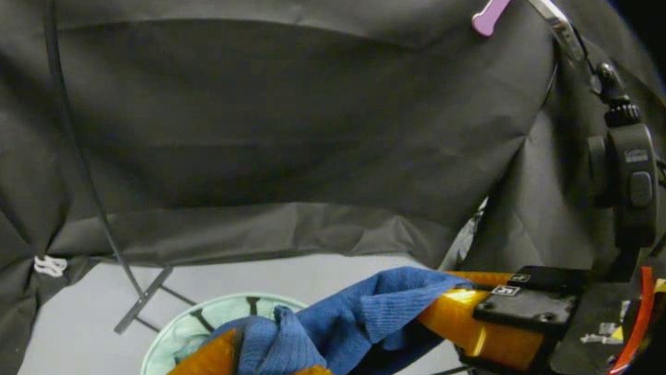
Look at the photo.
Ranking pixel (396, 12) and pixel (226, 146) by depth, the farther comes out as pixel (226, 146).
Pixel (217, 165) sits 694 mm from the camera.
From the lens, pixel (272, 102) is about 609 mm away.
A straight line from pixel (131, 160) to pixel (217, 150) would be 218 mm long.
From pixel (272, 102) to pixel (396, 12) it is 368 mm.
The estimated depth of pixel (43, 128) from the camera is 397 mm.
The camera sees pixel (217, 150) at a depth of 659 mm.
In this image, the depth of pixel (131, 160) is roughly 578 mm.
